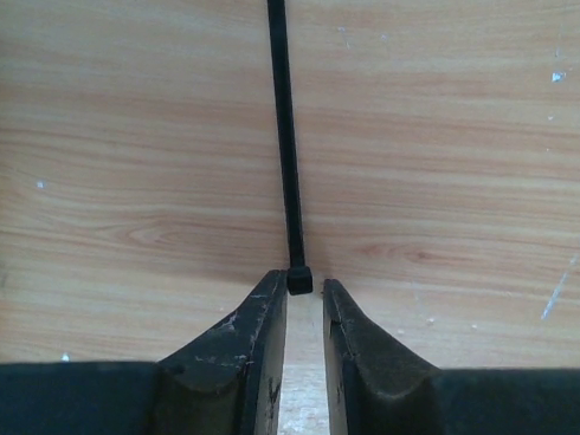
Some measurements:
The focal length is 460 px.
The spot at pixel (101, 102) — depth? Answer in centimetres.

14.0 cm

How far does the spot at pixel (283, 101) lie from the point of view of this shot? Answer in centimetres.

13.8 cm

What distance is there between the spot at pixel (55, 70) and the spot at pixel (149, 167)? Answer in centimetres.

3.8 cm

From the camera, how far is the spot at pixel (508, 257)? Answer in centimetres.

14.8 cm

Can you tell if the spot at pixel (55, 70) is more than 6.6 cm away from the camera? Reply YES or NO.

YES

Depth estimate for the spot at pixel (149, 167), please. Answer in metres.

0.144 m

